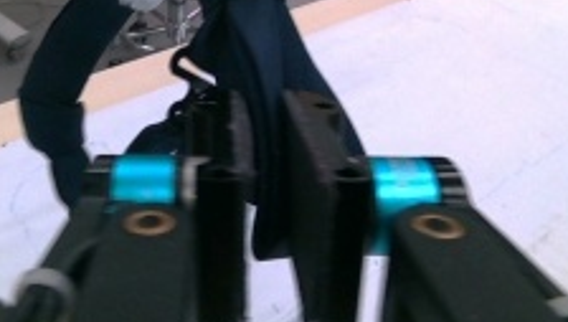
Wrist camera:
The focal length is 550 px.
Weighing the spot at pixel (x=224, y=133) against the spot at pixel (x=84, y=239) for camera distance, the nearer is the spot at pixel (x=84, y=239).
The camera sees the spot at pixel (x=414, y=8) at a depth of 547 mm.
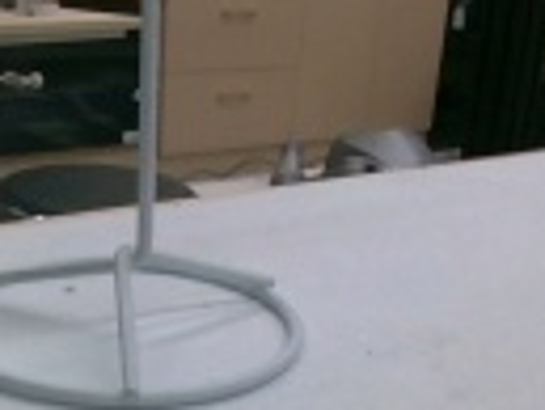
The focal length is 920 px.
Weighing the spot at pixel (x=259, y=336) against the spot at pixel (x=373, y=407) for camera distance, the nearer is the spot at pixel (x=373, y=407).
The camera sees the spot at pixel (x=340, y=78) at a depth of 3671 mm.
